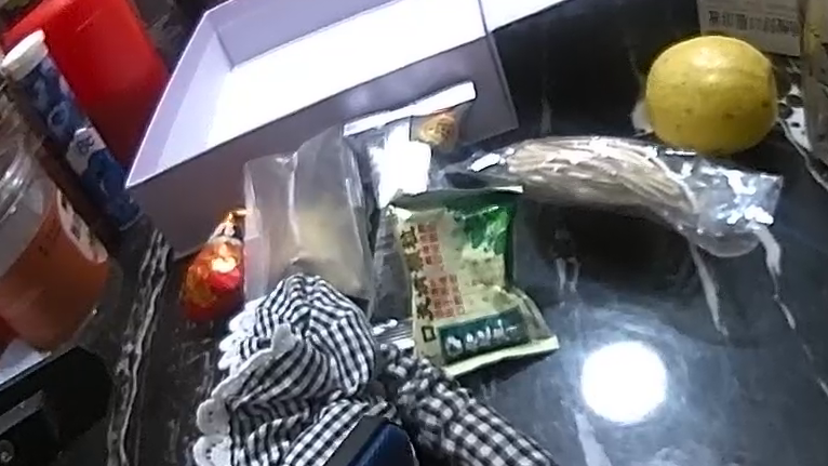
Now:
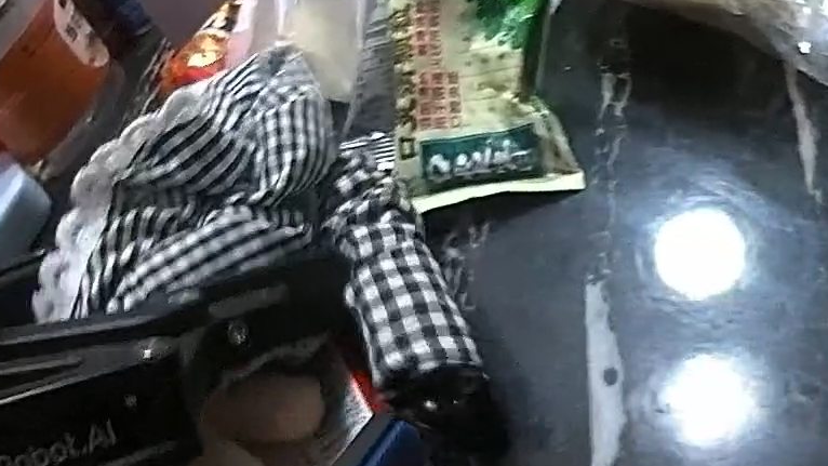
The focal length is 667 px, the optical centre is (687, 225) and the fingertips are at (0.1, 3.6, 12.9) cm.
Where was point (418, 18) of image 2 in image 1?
[421, 237]
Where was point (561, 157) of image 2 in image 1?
[540, 327]
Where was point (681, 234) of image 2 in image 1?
[632, 369]
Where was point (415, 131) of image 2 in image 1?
[432, 321]
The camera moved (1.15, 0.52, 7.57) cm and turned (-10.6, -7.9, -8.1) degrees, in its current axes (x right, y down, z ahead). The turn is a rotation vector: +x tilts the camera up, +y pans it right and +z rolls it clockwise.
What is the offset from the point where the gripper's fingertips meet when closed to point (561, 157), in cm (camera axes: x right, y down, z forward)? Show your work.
Match in image 1: (540, 327)
Lens distortion: small
Without the rotation = (540, 327) rotated by (10.6, 7.9, 8.1) degrees = (631, 188)
Shift in x = 631 - 561 = 70 px
Pixels from centre = 631 - 687 = -56 px
Depth = (focal length * move right - pixels from centre * move ahead) / shift = (667 * 1.15 - (-56) * 7.57) / 70 = (767.05 - (-423.92)) / 70 = 1190.97 / 70 = 17.0 cm
Right of the camera = (x - centre x) * depth / focal length = (561 - 687) * 17.0 / 667 = -3.2 cm
Down from the camera = (y - centre y) * depth / focal length = (157 - 225) * 17.0 / 667 = -1.7 cm
From the fingertips = (right, down, depth) - fingertips = (-3.2, -1.7, 17.0) - (0.1, 3.6, 12.9) = (-3.3, -5.3, 4.1) cm
Between the fingers? no
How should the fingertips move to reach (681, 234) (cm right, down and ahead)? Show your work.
Match in image 1: (632, 369)
Lens distortion: small
Without the rotation = (632, 369) rotated by (10.6, 7.9, 8.1) degrees = (714, 241)
Shift in x = 714 - 681 = 33 px
Pixels from centre = 714 - 687 = 27 px
Depth = (focal length * move right - pixels from centre * move ahead) / shift = (667 * 1.15 - 27 * 7.57) / 33 = (767.05 - 204.39) / 33 = 562.66 / 33 = 17.1 cm
Right of the camera = (x - centre x) * depth / focal length = (681 - 687) * 17.1 / 667 = -0.2 cm
Down from the camera = (y - centre y) * depth / focal length = (234 - 225) * 17.1 / 667 = 0.2 cm
From the fingertips = (right, down, depth) - fingertips = (-0.2, 0.2, 17.1) - (0.1, 3.6, 12.9) = (-0.3, -3.4, 4.2) cm
Between the fingers? no
